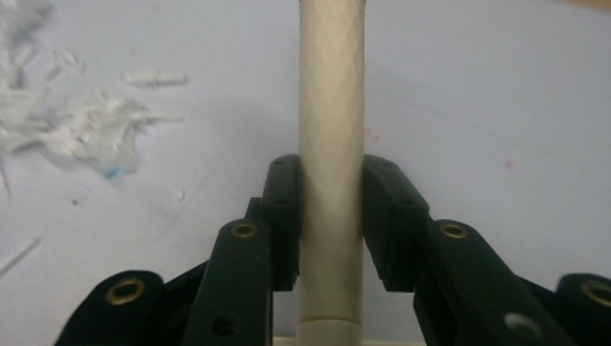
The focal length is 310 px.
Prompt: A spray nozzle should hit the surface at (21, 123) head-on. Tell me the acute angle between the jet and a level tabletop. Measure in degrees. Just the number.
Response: 88

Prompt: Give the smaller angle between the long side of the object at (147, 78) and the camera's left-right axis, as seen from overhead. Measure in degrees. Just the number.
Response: 0

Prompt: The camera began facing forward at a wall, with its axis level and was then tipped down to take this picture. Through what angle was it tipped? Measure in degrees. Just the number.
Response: 61

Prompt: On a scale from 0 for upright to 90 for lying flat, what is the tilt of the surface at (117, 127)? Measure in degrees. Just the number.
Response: 90

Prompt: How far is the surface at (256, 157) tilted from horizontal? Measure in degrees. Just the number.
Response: 0

